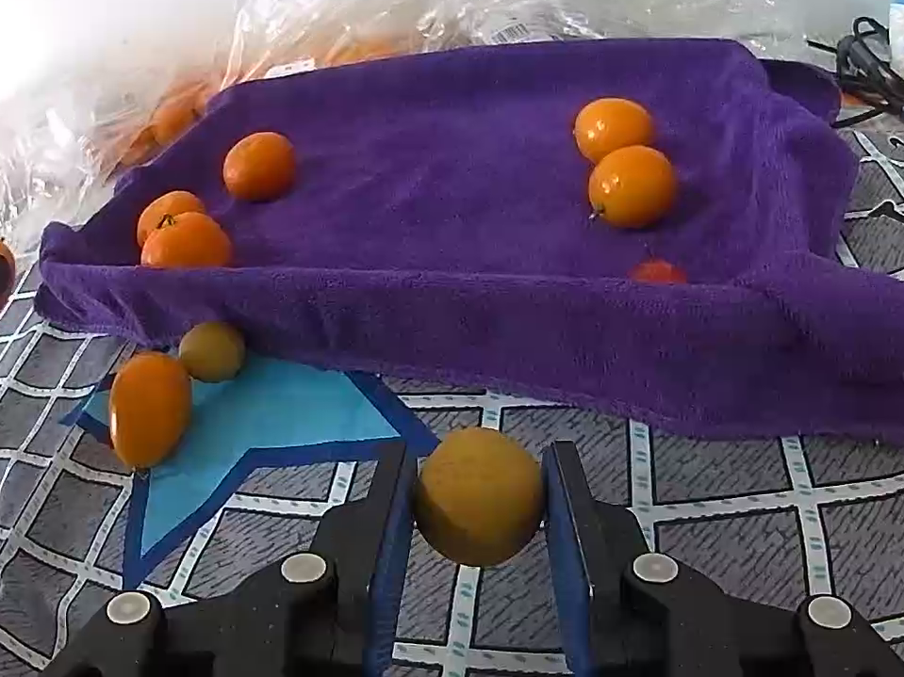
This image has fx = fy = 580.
### Mirror the photo across its vertical centre line. From the yellowish fruit at pixel column 213, row 351, which way is the dull yellow fruit at pixel column 480, row 495 now, left or right?
Left.

### Lowering the maximum range of a depth filter until one of the yellowish fruit at pixel column 213, row 351 or the dull yellow fruit at pixel column 480, row 495 is dropped, which goes first?
The yellowish fruit.

### If I stand where the camera is, which way do I move my hand to go from the dull yellow fruit at pixel column 480, row 495 to the yellowish fruit at pixel column 213, row 351, left or right?
Left.

